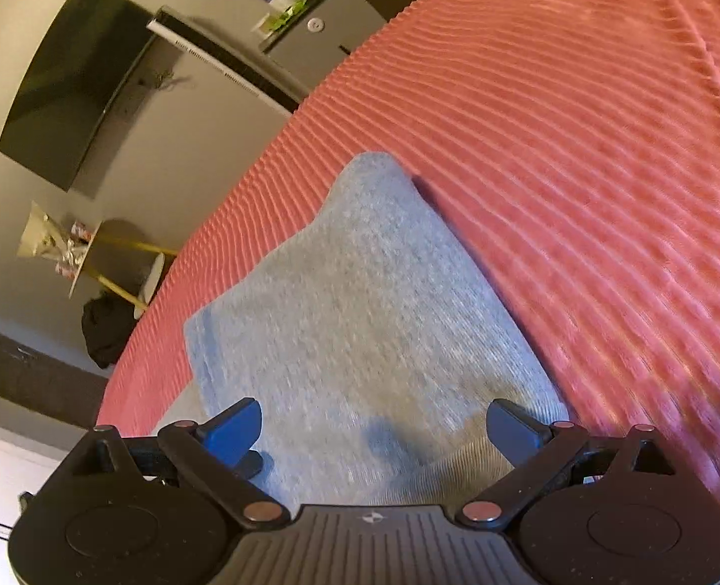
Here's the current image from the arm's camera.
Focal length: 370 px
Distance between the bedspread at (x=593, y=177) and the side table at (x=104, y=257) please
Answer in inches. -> approx 92.0 inches
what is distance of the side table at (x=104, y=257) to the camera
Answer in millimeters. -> I'd estimate 1827 millimeters.
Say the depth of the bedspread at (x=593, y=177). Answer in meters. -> Somewhere near 0.166 meters.
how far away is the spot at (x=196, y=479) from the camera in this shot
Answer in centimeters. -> Estimated at 6.5 centimeters.
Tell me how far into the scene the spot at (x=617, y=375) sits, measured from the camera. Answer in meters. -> Somewhere near 0.118 meters.
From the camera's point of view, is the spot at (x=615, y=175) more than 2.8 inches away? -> Yep
